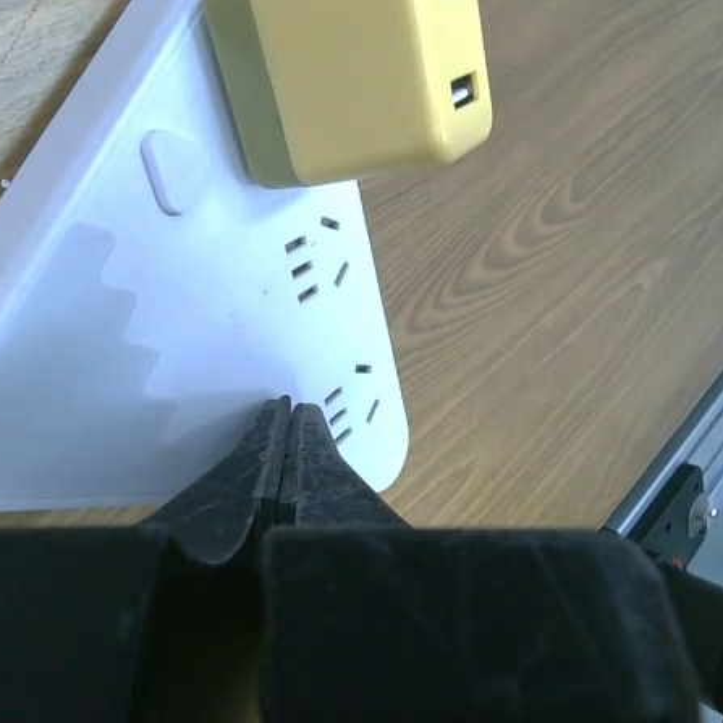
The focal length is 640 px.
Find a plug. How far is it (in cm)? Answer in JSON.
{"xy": [351, 59], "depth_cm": 10.1}
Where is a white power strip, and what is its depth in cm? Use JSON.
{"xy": [139, 295], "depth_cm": 11.4}
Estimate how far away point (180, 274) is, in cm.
11.9
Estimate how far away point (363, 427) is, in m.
0.169
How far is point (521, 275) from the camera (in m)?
0.232
